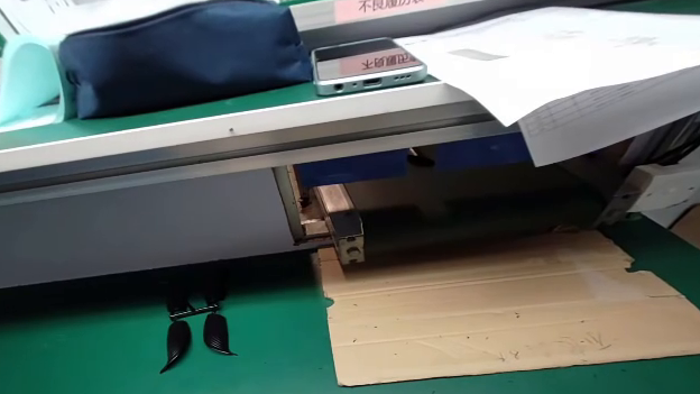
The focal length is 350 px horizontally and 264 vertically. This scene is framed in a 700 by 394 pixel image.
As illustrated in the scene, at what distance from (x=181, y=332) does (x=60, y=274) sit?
381 millimetres

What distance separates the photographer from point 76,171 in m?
0.29

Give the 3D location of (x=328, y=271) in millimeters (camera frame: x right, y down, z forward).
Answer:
(-38, 177, 620)

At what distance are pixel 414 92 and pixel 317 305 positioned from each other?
1.371 feet

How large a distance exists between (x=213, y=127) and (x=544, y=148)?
237mm

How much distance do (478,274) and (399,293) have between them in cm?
13.8

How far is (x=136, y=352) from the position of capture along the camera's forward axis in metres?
0.46

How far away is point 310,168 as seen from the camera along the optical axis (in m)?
0.63

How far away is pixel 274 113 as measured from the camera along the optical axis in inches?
11.03

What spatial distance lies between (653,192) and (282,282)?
614 mm

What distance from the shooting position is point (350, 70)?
45.1 centimetres

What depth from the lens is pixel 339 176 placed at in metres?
0.63

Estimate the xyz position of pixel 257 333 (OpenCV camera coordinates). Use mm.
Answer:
(-142, 275, 487)

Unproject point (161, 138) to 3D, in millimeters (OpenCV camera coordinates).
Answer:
(-141, -56, 276)

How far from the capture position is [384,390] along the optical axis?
1.256ft

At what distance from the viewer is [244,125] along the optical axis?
280mm

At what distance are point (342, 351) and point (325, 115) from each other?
1.279 feet

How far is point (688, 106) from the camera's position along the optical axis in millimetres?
279
